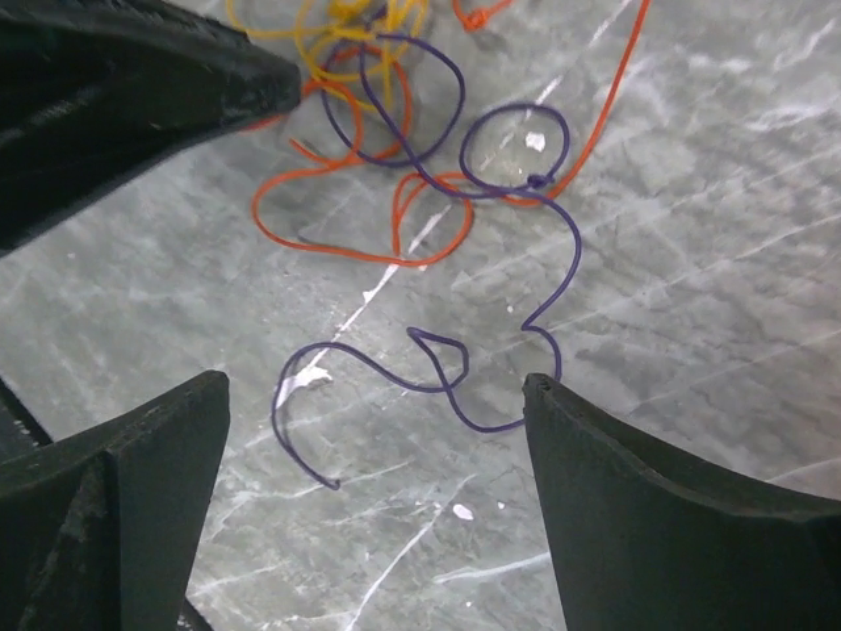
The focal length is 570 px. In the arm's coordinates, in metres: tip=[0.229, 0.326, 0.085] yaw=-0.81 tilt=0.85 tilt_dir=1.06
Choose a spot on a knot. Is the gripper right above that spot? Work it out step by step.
Knot: pixel (538, 180)
Where the gripper would land: (443, 349)
Error right in the picture ≈ 0.034 m
Error up in the picture ≈ 0.062 m
Picture right, in the arm's axes = (cos(yaw), sin(yaw)) = (cos(-0.81), sin(-0.81)) = (0.689, -0.724)
Picture up, in the arm's axes = (-sin(yaw), cos(yaw)) = (0.724, 0.689)
Move = error right × picture right + error up × picture up = 0.034 × (0.689, -0.724) + 0.062 × (0.724, 0.689) = (0.068, 0.018) m
New position = tip + move = (0.229, 0.326) + (0.068, 0.018) = (0.297, 0.344) m
Length of the move = √(0.068² + 0.018²) = 0.070 m
Lined up (within 0.02 m)? 0.070 ≥ 0.02, so no
